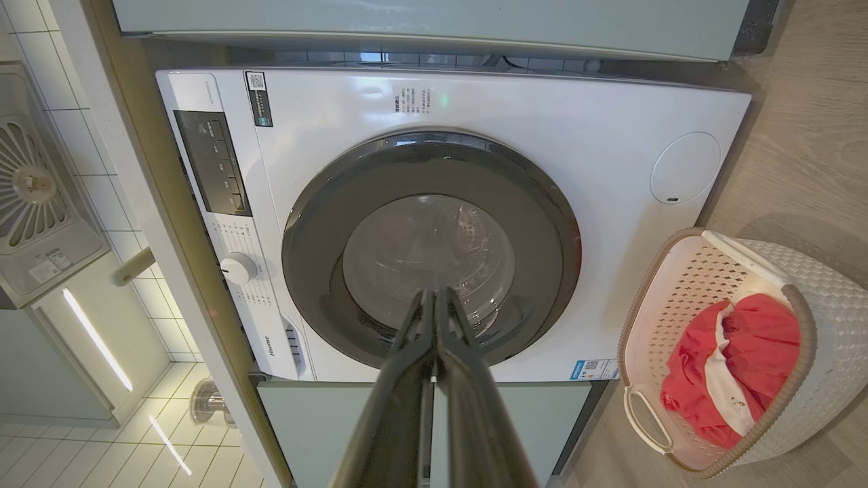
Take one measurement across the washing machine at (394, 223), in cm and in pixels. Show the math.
True span ~ 82.7 cm
Endpoints: (205, 223), (691, 225)
Span in the image = sqrt((691 - 205)**2 + (225 - 223)**2) = 486 px
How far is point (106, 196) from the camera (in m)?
1.098
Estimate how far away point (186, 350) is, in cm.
141.8
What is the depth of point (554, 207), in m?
0.472
